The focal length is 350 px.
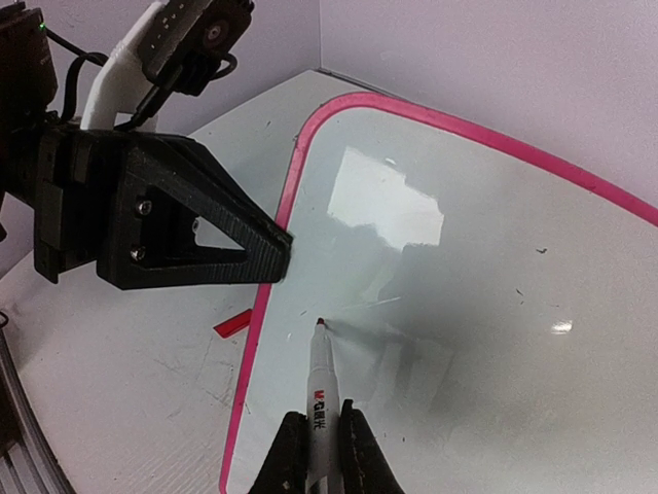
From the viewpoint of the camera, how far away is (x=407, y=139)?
0.119 meters

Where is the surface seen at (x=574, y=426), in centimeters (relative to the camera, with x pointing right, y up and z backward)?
(11.1, -7.9, -11.5)

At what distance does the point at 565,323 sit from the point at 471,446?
7.0 centimetres

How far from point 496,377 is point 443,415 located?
29mm

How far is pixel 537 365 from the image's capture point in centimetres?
11.8

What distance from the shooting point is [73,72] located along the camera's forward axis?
13.0 cm

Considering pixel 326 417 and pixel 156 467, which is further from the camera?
pixel 156 467

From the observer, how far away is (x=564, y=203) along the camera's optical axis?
0.339ft

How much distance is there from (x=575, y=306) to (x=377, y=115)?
0.338ft

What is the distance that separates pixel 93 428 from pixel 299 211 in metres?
0.315

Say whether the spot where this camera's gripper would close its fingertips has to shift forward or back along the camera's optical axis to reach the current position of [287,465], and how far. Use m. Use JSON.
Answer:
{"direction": "back", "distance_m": 0.033}

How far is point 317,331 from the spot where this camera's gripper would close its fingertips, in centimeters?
5.3

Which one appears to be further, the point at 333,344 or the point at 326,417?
the point at 333,344

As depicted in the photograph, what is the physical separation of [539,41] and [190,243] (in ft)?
1.698

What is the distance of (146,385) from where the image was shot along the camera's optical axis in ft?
0.975

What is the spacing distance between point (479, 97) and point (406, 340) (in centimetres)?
52.2

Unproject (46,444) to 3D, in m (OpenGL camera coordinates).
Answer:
(-0.282, -0.203, -0.247)

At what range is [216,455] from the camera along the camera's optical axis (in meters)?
0.260

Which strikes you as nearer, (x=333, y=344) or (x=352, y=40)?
(x=333, y=344)

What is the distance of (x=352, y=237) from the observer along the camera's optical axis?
135 mm

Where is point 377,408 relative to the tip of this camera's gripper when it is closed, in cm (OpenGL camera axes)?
(2.3, -2.1, -5.3)

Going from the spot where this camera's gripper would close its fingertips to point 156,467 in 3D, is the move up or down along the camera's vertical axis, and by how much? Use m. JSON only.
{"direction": "down", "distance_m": 0.145}

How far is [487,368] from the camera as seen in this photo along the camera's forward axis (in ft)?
0.412

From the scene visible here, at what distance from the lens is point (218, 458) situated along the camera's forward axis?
259 millimetres

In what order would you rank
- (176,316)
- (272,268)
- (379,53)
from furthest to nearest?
(379,53) > (176,316) > (272,268)

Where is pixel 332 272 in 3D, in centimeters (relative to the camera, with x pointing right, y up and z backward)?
(0.4, -1.0, -14.0)

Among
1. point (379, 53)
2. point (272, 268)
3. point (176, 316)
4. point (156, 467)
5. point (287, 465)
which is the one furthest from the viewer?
point (379, 53)
